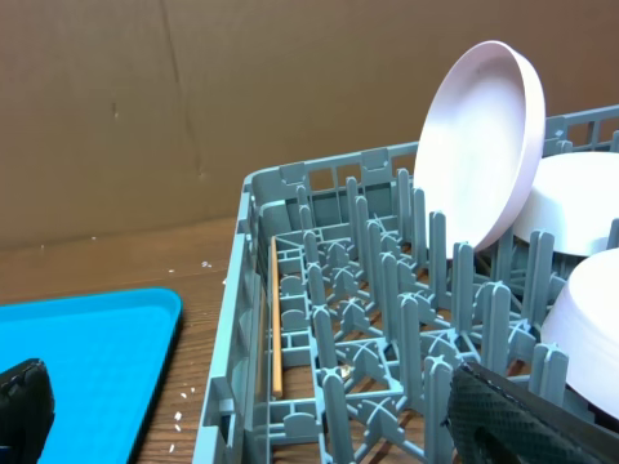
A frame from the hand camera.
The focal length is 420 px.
end effector lateral offset to the thin wooden stick near column 275, row 340:
20 mm right
the thin wooden stick near column 275, row 340 range from camera:
342 mm
